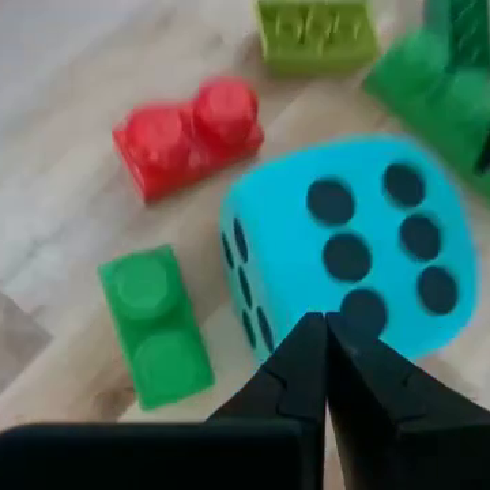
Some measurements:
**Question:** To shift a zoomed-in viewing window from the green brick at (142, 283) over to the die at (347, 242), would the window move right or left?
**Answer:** right

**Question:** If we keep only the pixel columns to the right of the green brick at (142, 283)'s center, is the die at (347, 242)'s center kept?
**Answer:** yes

